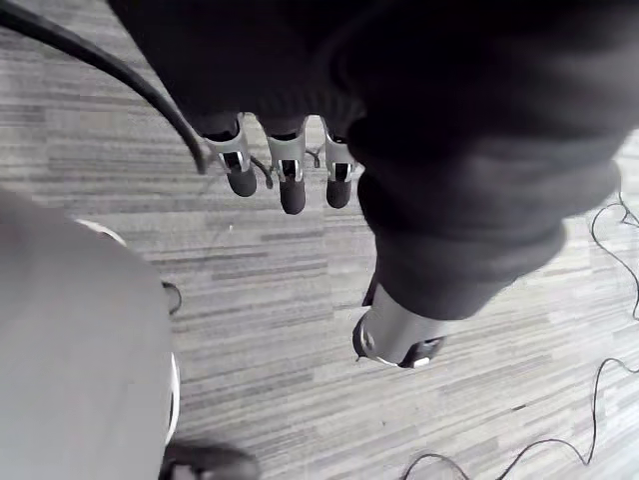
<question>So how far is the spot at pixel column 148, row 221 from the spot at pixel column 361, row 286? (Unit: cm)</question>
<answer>~45.8 centimeters.</answer>
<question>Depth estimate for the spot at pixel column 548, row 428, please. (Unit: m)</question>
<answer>~0.915 meters.</answer>
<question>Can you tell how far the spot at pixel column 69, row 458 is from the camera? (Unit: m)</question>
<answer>~0.117 meters.</answer>
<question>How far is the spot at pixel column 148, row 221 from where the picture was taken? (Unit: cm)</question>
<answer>~56.2 centimeters.</answer>
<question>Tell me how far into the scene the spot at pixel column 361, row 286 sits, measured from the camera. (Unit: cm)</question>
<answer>~70.7 centimeters.</answer>
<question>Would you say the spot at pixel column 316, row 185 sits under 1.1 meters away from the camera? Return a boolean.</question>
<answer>True</answer>
